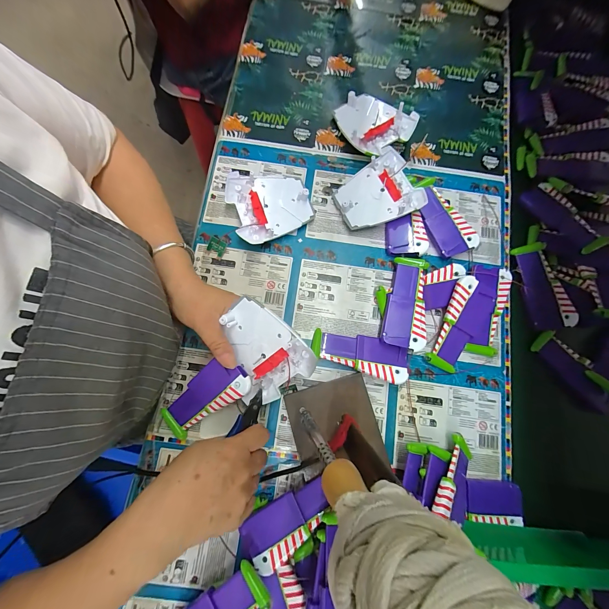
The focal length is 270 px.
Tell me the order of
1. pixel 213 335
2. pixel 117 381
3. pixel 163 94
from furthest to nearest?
pixel 163 94 → pixel 213 335 → pixel 117 381

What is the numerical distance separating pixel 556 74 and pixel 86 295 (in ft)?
2.338

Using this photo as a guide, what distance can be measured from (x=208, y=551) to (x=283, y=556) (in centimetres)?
9.3

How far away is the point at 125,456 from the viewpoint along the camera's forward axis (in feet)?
1.534

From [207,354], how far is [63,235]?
0.199 m

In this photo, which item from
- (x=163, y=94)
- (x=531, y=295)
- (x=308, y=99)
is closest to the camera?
(x=531, y=295)

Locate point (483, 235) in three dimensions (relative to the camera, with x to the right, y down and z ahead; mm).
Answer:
(259, -99, 385)

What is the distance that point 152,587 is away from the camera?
0.948 feet

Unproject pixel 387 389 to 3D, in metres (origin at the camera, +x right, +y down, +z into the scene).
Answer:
(0.107, 0.109, 0.341)

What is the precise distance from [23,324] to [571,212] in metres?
0.613

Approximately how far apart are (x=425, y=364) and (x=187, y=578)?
369 mm

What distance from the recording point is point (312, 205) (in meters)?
0.382

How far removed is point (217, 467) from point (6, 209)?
23.8 centimetres

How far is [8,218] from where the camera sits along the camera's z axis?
161 millimetres

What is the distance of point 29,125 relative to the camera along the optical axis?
17.7cm

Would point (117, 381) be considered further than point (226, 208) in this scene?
No

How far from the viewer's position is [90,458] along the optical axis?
21.8 centimetres

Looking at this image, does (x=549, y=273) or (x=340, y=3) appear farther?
(x=340, y=3)

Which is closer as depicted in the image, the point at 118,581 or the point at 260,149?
the point at 118,581

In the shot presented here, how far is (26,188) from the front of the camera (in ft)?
0.551

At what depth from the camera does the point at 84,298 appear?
19.6 centimetres

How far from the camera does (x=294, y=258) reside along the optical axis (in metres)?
0.373

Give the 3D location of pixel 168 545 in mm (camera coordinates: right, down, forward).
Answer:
(-100, 178, 197)
